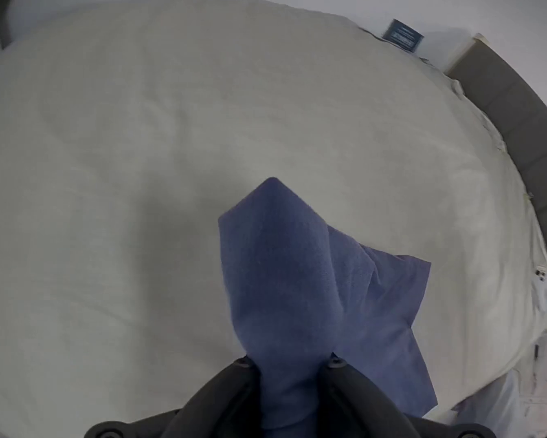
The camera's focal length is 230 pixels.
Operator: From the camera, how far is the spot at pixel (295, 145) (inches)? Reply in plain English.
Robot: The spot at pixel (295, 145) is at a depth of 10.4 inches.
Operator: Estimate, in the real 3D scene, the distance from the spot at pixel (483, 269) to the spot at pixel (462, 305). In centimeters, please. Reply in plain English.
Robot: The vector from the spot at pixel (483, 269) to the spot at pixel (462, 305) has a length of 10.2 centimeters.
